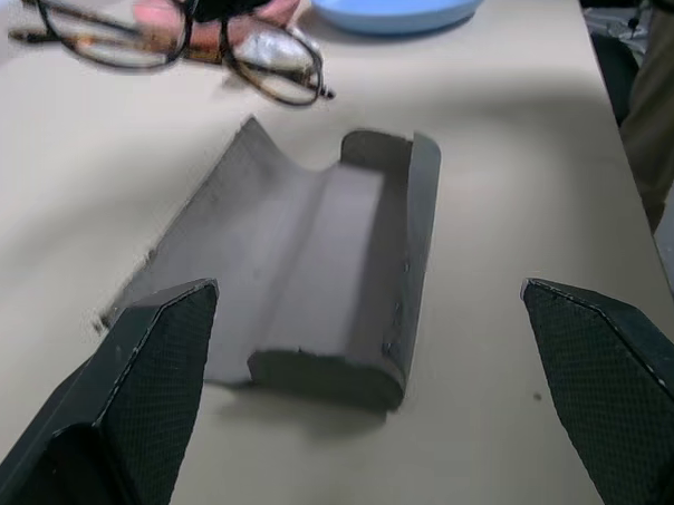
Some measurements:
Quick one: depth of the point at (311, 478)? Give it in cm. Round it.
It's about 15 cm away.
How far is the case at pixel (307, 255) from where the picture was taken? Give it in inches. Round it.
Looks like 9 in.
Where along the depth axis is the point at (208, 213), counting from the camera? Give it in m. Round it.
0.23 m or so.
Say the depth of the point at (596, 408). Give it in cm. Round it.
8 cm.
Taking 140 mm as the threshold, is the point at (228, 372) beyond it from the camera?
yep
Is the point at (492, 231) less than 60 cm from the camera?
yep
